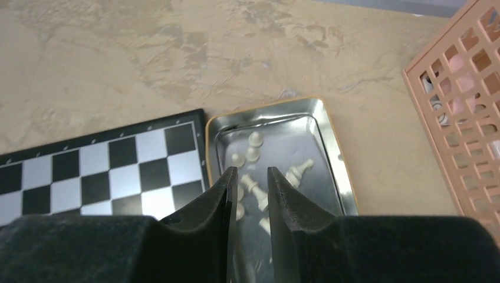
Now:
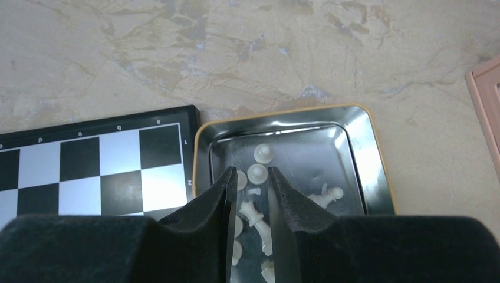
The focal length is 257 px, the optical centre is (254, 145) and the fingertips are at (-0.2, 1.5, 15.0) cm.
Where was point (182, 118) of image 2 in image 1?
[194, 118]
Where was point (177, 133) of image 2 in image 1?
[191, 129]
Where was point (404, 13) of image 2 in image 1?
[353, 30]
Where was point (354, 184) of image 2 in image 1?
[323, 156]
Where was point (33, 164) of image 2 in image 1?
[90, 158]
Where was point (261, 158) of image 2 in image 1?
[253, 142]
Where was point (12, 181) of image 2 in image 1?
[75, 172]
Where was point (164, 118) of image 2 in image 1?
[181, 119]
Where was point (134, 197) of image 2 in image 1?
[163, 176]
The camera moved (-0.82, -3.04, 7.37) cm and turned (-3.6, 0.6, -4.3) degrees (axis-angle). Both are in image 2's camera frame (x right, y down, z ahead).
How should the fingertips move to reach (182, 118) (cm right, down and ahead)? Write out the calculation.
Same point in image 1: (194, 118)
Lens distortion: small
Without the rotation = (194, 118) rotated by (3.6, -0.6, 4.3) degrees = (193, 97)
Parallax in y = 97 - 118 = -21 px
Pixels from centre = 97 - 145 = -48 px
Depth = (focal length · move down - pixels from centre · move ahead) / parallax = (257 · (-3.04) - (-48) · 7.37) / (-21) = (-781.28 - (-353.76)) / (-21) = -427.52 / (-21) = 20.4 cm
Right of the camera = (x - centre x) · depth / focal length = (182 - 254) · 20.4 / 257 = -5.7 cm
Down from the camera = (y - centre y) · depth / focal length = (118 - 145) · 20.4 / 257 = -2.1 cm
From the fingertips = (right, down, depth) - fingertips = (-5.7, -2.1, 20.4) - (-0.2, 1.5, 15.0) = (-5.5, -3.6, 5.4) cm
Would the fingertips close on that exact spot? no
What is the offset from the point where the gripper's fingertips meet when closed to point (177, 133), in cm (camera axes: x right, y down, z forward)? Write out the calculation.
Same point in image 1: (191, 129)
Lens distortion: small
Without the rotation = (191, 129) rotated by (3.6, -0.6, 4.3) degrees = (190, 108)
Parallax in y = 108 - 133 = -25 px
Pixels from centre = 108 - 145 = -37 px
Depth = (focal length · move down - pixels from centre · move ahead) / parallax = (257 · (-3.04) - (-37) · 7.37) / (-25) = (-781.28 - (-272.69)) / (-25) = -508.59 / (-25) = 20.3 cm
Right of the camera = (x - centre x) · depth / focal length = (177 - 254) · 20.3 / 257 = -6.1 cm
Down from the camera = (y - centre y) · depth / focal length = (133 - 145) · 20.3 / 257 = -0.9 cm
From the fingertips = (right, down, depth) - fingertips = (-6.1, -0.9, 20.3) - (-0.2, 1.5, 15.0) = (-5.9, -2.4, 5.3) cm
Would the fingertips close on that exact spot? no
